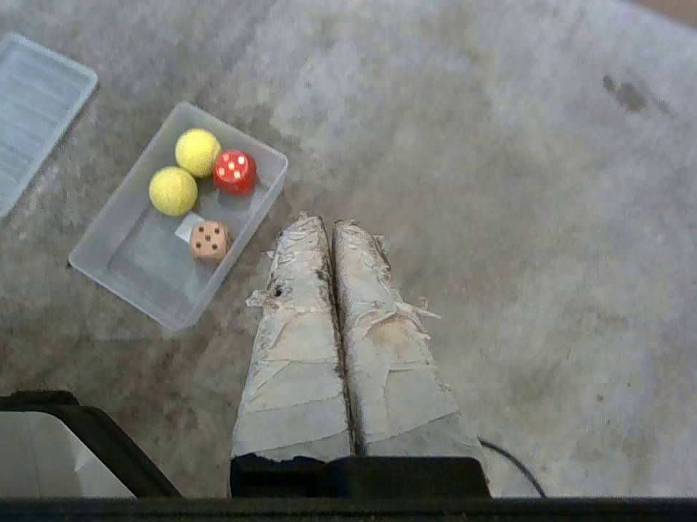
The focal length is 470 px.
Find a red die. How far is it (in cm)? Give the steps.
Position in the image: (235, 170)
Edges: (214, 167), (257, 178)
Size in pixels = √((257 - 214)² + (178 - 167)²) = 44 px
True size ≈ 6.1 cm
Distance from the camera = focal length × true size / size in pixels = 470 × 6.1 / 44 = 65.2 cm
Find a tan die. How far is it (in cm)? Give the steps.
Position in the image: (210, 240)
Edges: (203, 260), (215, 221)
Size in pixels = √((215 - 203)² + (260 - 221)²) = 41 px
True size ≈ 5.4 cm
Distance from the camera = focal length × true size / size in pixels = 470 × 5.4 / 41 = 61.9 cm
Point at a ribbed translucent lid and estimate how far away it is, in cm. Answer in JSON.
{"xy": [4, 122], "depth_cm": 73.6}
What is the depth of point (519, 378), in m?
0.614
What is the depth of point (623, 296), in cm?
63.4
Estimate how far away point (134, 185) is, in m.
0.650
